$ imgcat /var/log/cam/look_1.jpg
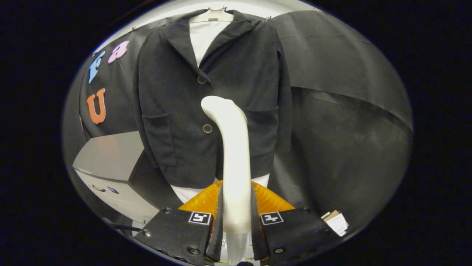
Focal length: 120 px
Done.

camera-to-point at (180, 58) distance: 18 cm.
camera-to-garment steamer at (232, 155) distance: 13 cm.
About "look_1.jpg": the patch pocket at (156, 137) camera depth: 23 cm.
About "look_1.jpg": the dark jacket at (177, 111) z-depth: 23 cm.
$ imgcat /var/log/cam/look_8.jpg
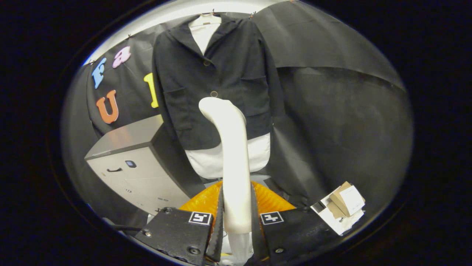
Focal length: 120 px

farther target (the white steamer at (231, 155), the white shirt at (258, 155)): The white shirt.
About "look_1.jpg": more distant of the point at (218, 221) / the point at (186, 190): The point at (186, 190).
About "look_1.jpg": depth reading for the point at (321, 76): 36 cm.
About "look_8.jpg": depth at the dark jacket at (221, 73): 33 cm.
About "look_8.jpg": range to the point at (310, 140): 68 cm.
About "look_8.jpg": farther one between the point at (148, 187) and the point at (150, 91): The point at (150, 91).
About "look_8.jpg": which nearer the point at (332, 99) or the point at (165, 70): The point at (165, 70).
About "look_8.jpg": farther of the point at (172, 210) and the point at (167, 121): The point at (167, 121).
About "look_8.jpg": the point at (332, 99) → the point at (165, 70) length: 70 cm.
